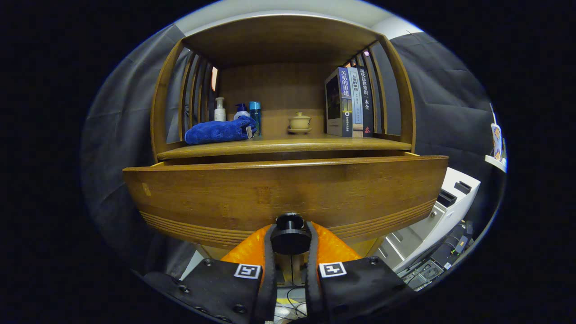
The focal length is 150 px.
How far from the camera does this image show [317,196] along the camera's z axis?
13.8 cm

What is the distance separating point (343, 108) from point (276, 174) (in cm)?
34.2

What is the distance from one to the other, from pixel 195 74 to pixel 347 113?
0.488 metres

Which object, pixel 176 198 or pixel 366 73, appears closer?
pixel 176 198

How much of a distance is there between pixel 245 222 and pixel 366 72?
538mm

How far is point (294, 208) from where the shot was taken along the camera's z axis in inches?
5.49

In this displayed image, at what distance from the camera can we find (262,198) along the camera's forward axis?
0.135 metres

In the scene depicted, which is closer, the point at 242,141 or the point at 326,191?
the point at 326,191

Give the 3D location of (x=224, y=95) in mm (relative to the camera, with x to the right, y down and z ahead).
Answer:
(-291, -353, 507)

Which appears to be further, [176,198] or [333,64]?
[333,64]

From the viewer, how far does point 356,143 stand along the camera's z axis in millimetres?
242

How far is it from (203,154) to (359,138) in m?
0.345

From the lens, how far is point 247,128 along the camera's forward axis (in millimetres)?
384

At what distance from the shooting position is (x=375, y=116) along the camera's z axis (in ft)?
1.193

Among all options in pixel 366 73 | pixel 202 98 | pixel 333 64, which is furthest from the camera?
pixel 333 64

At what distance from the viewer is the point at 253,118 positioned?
497 mm

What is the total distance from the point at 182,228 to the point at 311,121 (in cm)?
58.1

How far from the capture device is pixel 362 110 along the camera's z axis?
1.194 feet

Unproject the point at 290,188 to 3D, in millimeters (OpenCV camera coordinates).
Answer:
(-1, 21, 133)

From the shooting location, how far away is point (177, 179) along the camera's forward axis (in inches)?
4.93

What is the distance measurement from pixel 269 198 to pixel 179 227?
0.145m

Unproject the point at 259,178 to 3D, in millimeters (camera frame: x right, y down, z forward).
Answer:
(-29, 11, 129)

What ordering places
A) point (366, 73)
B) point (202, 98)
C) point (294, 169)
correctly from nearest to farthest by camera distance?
point (294, 169) → point (366, 73) → point (202, 98)
